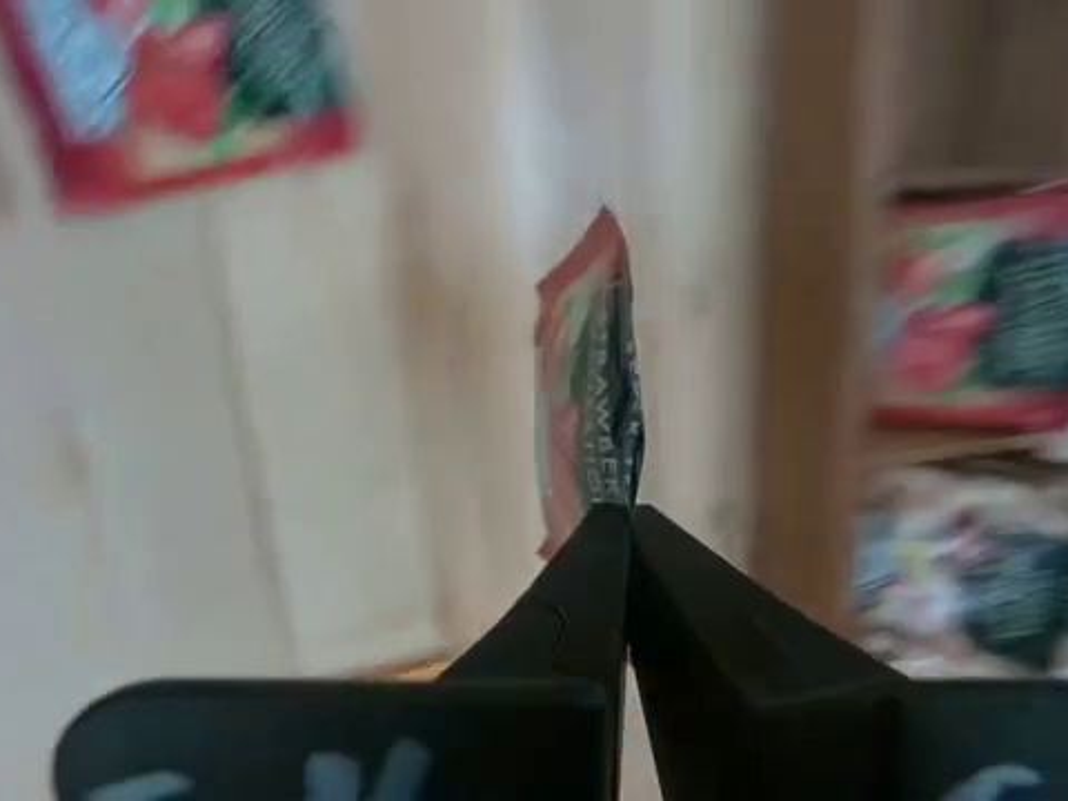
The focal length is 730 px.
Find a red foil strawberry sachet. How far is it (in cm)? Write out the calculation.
Position in the image: (183, 90)
Endpoints: (30, 108), (334, 37)
Size in the image = √((334 − 30)² + (108 − 37)²) = 312 px
Real size ≈ 7.3 cm
Distance = focal length × real size / size in the image = 730 × 7.3 / 312 = 17.1 cm
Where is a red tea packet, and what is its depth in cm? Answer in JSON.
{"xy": [588, 381], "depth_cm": 13.4}
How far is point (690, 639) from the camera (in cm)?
7.0
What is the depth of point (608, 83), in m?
0.20
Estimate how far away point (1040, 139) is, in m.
0.21
